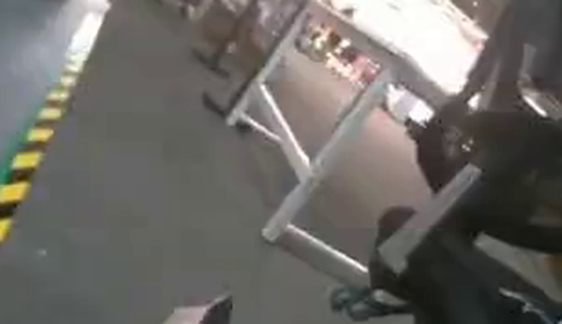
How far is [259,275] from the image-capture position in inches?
72.39

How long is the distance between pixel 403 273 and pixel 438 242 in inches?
2.52

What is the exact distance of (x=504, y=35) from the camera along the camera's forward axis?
3.307 feet

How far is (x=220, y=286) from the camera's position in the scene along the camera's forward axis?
1.623 m

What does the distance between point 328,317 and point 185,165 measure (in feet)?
2.663

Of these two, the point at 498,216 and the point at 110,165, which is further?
the point at 110,165

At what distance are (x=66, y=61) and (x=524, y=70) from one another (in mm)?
1995

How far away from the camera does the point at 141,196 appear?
1.821m

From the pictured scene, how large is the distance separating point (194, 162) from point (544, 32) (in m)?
1.629

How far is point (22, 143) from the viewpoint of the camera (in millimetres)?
1638

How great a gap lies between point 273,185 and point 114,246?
1420 millimetres

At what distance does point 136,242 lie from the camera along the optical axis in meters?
1.556

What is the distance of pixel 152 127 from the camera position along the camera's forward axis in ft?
8.145

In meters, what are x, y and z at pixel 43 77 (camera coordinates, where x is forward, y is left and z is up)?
(2.172, 0.812, 0.289)

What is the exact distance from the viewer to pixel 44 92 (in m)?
2.061

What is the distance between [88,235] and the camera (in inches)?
56.67

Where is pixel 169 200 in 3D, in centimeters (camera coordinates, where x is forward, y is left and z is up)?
(192.1, 34.0, -12.0)

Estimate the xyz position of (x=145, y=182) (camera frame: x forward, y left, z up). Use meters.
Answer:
(1.930, 0.414, -0.063)

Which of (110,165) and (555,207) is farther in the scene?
(110,165)

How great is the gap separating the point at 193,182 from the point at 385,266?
1.465m
